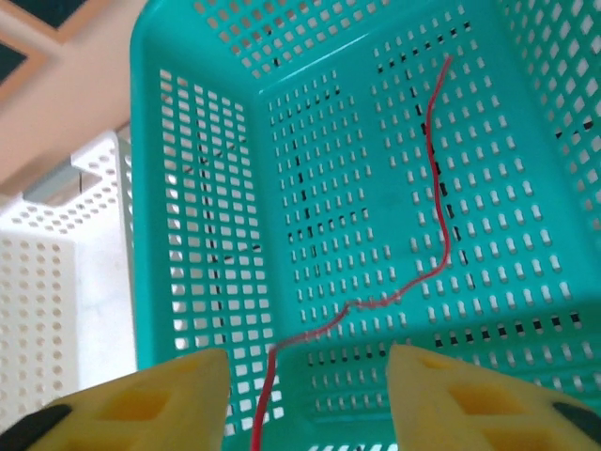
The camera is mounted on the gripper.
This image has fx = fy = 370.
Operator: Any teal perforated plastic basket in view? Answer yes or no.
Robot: yes
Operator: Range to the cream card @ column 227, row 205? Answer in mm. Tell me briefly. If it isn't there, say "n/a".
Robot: n/a
